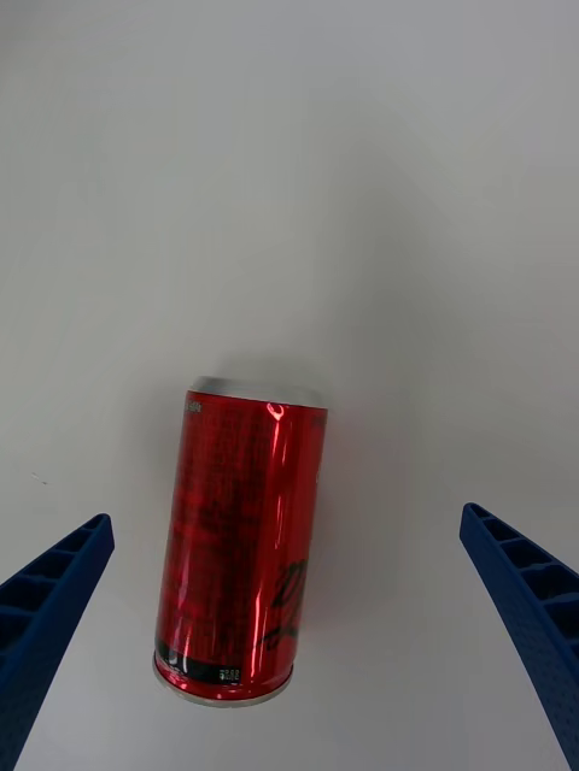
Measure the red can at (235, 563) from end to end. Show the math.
True span ≈ 11.8 cm
Edge pixels: (217, 705), (259, 385)
Span in the image = √((259 − 217)² + (705 − 385)²) = 323 px
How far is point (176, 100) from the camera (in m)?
0.223
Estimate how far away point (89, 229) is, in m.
0.232
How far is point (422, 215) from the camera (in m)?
0.191
